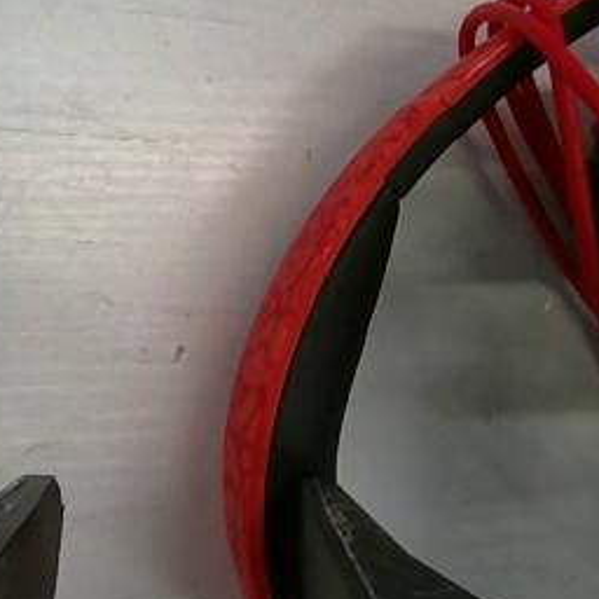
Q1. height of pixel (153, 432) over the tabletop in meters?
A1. ~0.000 m

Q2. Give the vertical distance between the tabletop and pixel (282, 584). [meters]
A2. ~0.029 m

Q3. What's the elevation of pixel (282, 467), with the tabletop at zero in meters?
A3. ~0.033 m

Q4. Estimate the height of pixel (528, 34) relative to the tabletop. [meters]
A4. ~0.043 m

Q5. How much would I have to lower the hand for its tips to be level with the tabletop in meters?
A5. ~0.027 m

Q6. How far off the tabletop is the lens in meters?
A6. ~0.170 m

